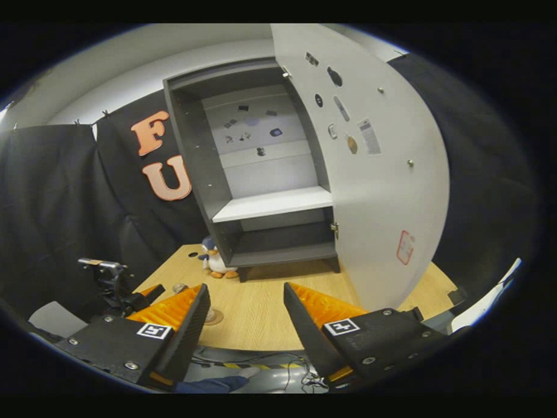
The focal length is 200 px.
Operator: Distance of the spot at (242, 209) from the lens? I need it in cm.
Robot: 64.7
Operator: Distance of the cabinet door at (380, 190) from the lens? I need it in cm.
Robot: 24.8
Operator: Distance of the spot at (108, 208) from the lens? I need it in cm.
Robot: 79.4
